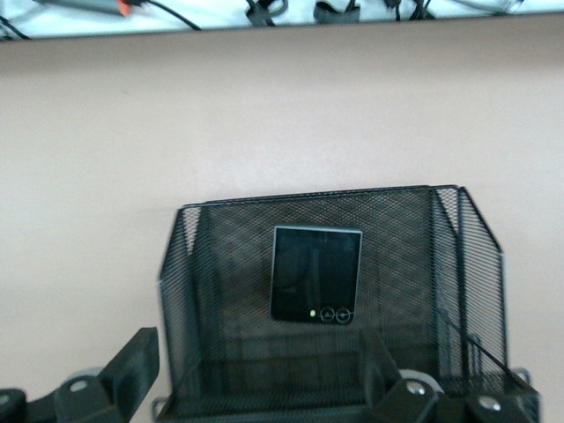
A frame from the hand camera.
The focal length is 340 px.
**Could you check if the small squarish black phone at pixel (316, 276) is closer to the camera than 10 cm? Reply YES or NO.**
NO

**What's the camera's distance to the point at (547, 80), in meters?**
It's roughly 0.355 m from the lens.

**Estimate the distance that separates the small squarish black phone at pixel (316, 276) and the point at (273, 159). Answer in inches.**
I'd say 5.4 in.

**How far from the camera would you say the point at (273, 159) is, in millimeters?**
361 mm from the camera.

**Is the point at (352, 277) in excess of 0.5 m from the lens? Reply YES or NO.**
NO

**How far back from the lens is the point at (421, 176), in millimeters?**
It's 362 mm away.

